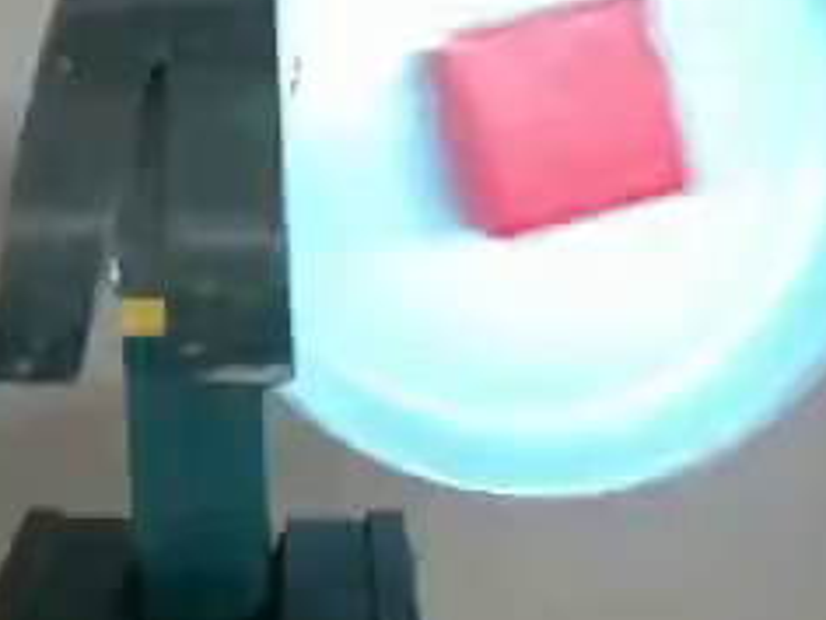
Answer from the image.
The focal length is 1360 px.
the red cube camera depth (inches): 12.2
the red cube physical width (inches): 2.1
